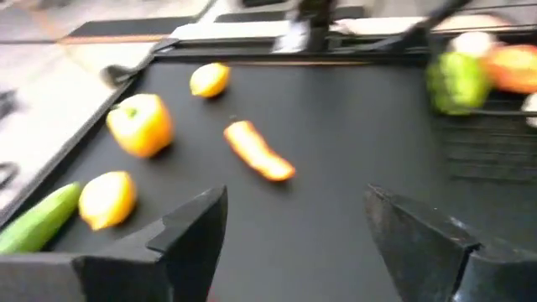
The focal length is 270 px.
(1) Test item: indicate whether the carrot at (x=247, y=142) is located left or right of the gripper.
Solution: Left
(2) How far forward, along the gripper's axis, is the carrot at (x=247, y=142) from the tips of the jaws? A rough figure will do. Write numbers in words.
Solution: Ten inches
